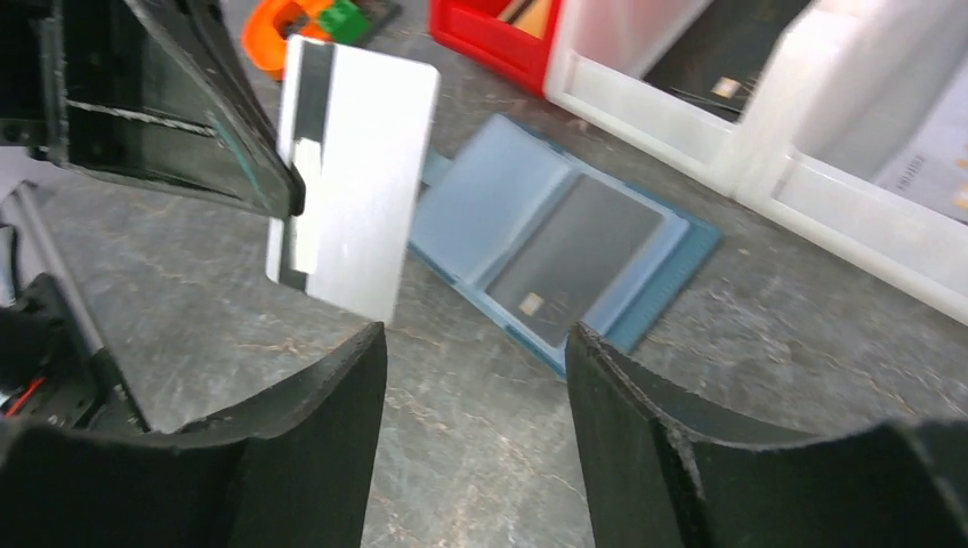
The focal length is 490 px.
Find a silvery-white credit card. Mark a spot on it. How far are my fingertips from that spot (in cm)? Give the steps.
Where the fingertips would meet: pixel (476, 331), depth ≈ 15.0 cm
Silvery-white credit card: pixel (357, 91), depth ≈ 15.5 cm
Ahead = object depth − fingertip depth = 15.5 − 15.0 = 0.5 cm
Right of the fingertips ≈ -3.7 cm
Down from the fingertips ≈ -7.5 cm
Total distance = √(ahead² + right² + down²) = √(0.5² + (-3.7)² + (-7.5)²) = 8.4 cm
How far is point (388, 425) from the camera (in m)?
0.269
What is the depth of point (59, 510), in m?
0.037
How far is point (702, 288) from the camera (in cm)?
23.4
